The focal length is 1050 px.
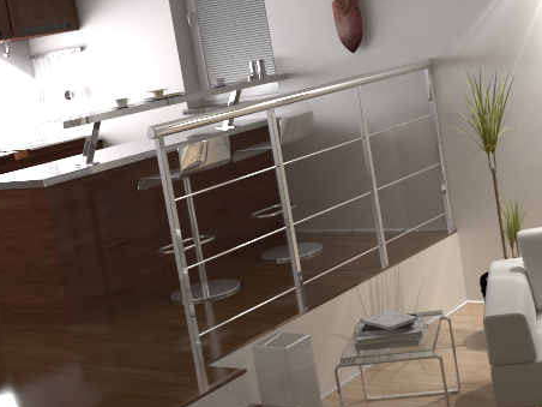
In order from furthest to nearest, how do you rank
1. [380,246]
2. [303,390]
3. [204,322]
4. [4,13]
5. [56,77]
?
[56,77] > [4,13] > [380,246] > [204,322] > [303,390]

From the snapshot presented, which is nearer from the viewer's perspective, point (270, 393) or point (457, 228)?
point (270, 393)

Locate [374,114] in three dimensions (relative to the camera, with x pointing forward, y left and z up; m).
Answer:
(6.50, -0.65, 0.55)

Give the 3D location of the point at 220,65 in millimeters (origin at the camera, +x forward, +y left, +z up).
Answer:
(7377, 356, 971)

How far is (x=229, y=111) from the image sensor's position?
4.77 meters

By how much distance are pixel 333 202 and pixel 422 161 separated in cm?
75

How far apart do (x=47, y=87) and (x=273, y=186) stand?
2300mm

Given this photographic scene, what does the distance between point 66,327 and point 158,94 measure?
1441mm

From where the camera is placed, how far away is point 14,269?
19.3ft

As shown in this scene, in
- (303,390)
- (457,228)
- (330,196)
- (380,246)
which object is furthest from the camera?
(330,196)

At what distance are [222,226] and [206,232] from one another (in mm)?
143

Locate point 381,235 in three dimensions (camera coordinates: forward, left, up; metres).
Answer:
(5.72, -0.61, -0.17)

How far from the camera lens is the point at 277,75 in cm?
678

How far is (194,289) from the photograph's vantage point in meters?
5.87

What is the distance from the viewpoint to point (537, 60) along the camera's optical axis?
573 centimetres

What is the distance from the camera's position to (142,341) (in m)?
5.13

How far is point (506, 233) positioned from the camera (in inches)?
217

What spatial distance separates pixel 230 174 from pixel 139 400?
102 inches

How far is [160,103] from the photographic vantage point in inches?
235

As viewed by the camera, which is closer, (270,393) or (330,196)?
(270,393)

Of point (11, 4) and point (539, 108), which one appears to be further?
point (11, 4)

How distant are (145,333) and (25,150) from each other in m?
2.83

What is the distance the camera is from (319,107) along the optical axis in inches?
266
